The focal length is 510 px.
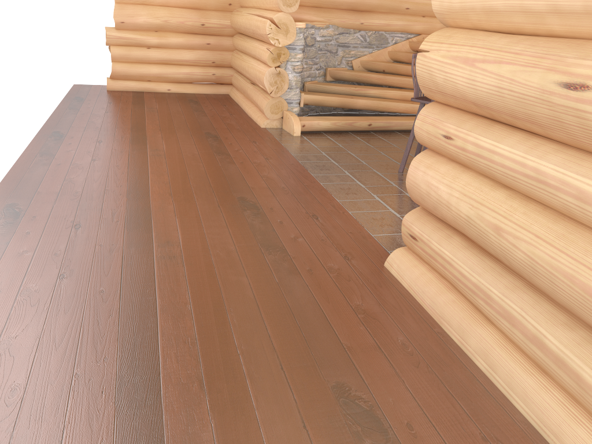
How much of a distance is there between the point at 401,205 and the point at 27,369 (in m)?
3.49

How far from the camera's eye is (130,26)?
9401mm

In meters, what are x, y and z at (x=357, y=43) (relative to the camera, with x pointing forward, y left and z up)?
(8.89, -1.07, 3.10)

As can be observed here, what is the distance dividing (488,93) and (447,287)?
118 centimetres

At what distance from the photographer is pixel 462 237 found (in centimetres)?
311

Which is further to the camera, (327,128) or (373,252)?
(327,128)

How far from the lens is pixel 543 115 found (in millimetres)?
2295

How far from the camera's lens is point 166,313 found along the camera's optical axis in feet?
9.65

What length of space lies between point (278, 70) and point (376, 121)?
5.43 ft

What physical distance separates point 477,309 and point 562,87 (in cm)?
131

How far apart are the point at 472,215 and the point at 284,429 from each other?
1480 mm

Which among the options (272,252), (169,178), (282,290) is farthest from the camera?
(169,178)

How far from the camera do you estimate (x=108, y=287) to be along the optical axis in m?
3.16

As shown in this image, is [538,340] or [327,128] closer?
[538,340]

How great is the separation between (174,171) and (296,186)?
1.31 meters

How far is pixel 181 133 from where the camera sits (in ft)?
22.9

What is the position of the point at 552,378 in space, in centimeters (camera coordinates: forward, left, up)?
(239, -119, -73)

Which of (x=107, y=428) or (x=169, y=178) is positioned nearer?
(x=107, y=428)

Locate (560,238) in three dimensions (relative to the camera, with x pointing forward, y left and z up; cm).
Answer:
(225, -116, -7)

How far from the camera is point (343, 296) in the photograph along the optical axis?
10.7 feet

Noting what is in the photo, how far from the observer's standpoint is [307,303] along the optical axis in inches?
124

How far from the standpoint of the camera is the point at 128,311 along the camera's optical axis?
2.94 metres

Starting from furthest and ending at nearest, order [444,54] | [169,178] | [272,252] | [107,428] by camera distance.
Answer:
[169,178], [272,252], [444,54], [107,428]
